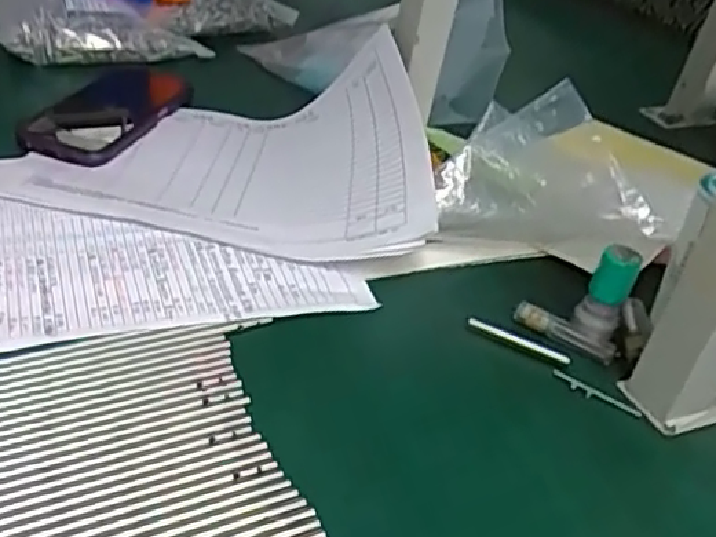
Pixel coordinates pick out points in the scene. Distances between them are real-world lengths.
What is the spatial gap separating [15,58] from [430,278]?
0.46 metres

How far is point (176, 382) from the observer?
16.21 inches

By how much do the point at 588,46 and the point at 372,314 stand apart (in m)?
0.67

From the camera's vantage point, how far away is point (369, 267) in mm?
519

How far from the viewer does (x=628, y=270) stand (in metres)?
0.48

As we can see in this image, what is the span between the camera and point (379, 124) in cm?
60.5

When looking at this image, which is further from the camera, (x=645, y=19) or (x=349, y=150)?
(x=645, y=19)

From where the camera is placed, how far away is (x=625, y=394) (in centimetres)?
48.0

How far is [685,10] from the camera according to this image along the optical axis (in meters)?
1.12

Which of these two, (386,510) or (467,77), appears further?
(467,77)

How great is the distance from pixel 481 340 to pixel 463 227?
0.09 m

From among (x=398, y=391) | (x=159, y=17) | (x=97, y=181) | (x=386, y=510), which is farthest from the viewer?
(x=159, y=17)

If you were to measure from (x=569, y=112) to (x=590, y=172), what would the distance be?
47 mm

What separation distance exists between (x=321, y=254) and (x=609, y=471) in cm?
20.6

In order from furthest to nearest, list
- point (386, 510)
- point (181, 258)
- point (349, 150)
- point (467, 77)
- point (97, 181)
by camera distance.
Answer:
point (467, 77), point (349, 150), point (97, 181), point (181, 258), point (386, 510)

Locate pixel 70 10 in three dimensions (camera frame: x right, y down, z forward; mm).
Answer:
(-274, -248, 733)

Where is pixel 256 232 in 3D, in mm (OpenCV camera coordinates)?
(-68, -25, 539)

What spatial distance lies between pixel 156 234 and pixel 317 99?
23.4 centimetres

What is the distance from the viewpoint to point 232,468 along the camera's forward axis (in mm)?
375

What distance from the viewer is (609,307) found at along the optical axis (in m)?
0.51

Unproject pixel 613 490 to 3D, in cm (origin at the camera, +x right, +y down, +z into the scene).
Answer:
(12.0, 10.6, 41.2)

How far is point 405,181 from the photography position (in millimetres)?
551

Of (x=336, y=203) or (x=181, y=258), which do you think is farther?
(x=336, y=203)
